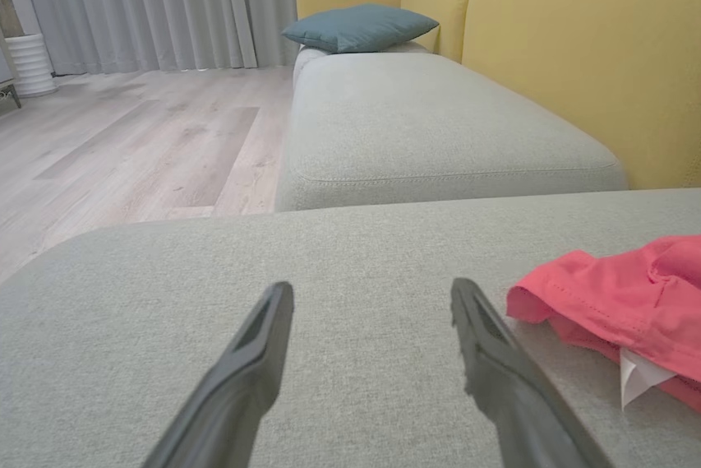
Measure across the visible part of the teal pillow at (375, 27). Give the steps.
Real size ~ 64.9 cm
Opposite edges: (283, 31), (437, 25)
Size in pixels = sqrt((437 - 283)**2 + (31 - 25)**2) = 154 px
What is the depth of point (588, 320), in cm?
20.0
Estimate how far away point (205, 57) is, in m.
3.302
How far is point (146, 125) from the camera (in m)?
1.976
